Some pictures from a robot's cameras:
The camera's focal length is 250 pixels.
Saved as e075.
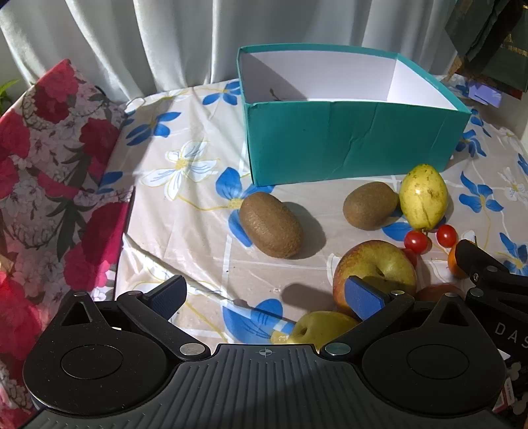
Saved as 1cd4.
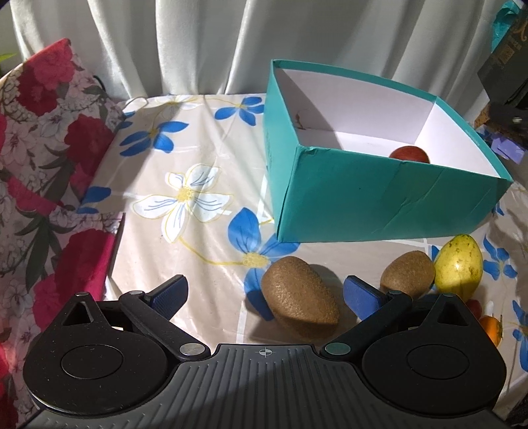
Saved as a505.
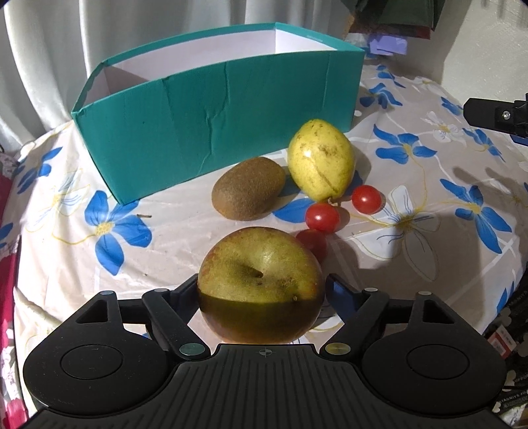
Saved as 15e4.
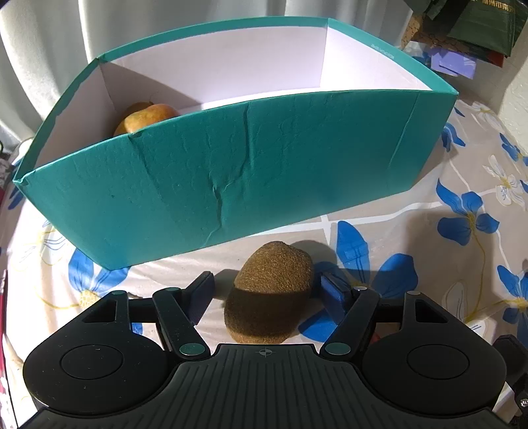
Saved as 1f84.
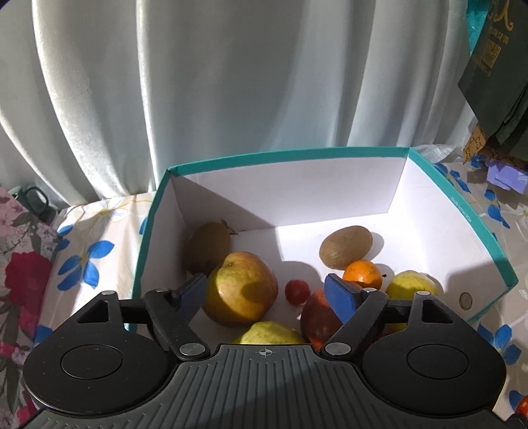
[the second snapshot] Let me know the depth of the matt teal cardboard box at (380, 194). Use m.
0.181 metres
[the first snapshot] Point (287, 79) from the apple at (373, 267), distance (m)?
0.338 metres
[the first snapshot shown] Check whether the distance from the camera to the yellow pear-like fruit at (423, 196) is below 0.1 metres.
no
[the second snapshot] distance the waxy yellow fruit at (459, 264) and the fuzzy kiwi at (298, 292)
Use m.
0.158 metres
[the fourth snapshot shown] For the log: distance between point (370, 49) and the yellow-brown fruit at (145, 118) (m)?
0.223 metres
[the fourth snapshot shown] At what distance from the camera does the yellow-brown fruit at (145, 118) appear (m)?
0.165 metres
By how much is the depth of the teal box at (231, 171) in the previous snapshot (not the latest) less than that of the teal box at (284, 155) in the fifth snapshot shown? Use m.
0.125 metres
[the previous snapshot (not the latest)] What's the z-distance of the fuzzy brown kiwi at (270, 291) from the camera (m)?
0.120 metres
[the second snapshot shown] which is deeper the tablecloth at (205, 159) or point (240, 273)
the tablecloth at (205, 159)
